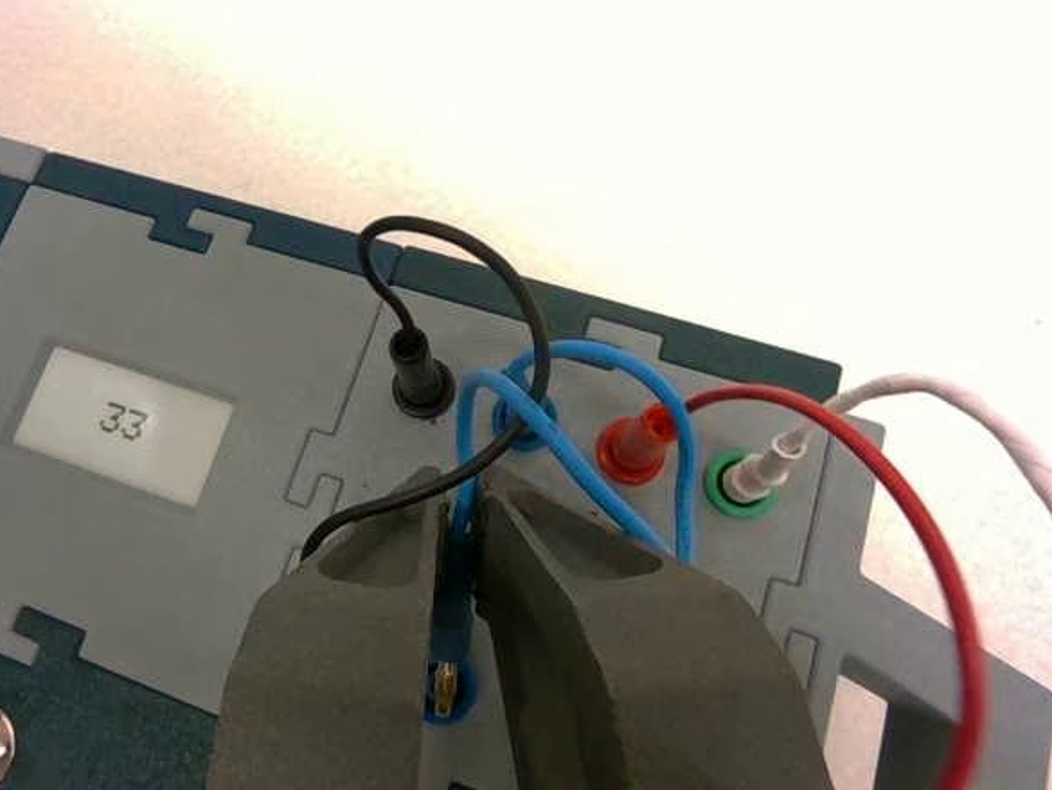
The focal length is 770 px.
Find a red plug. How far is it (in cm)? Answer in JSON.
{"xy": [639, 438], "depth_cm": 15.3}
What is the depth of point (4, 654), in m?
0.168
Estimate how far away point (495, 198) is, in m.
0.281
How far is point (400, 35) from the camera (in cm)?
30.6
